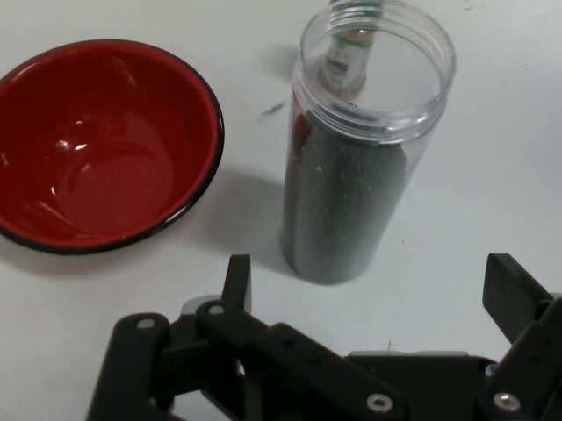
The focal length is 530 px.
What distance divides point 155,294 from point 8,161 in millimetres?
125

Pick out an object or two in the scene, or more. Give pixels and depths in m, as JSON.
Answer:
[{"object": "red bowl", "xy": [97, 149], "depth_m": 0.379}]

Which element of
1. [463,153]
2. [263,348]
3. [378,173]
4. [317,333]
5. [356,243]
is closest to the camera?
[263,348]

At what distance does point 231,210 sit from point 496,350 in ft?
0.63

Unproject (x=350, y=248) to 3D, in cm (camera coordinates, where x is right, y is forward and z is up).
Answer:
(3.9, 29.9, -2.2)

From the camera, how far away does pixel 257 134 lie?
402 millimetres

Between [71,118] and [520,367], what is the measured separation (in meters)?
0.34

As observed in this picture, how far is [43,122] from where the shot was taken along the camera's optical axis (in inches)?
14.20

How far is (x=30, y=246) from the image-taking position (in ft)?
0.91

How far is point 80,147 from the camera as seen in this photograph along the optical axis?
377 mm

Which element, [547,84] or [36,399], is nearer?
[36,399]

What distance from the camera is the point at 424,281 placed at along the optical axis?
13.81 inches

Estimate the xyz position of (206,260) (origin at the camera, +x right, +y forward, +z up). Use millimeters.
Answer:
(-50, 353, -33)

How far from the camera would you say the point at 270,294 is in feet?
1.13

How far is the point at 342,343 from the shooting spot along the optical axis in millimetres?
330

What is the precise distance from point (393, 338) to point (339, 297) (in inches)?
1.65

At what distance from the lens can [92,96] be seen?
372 mm

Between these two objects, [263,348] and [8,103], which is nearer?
[263,348]
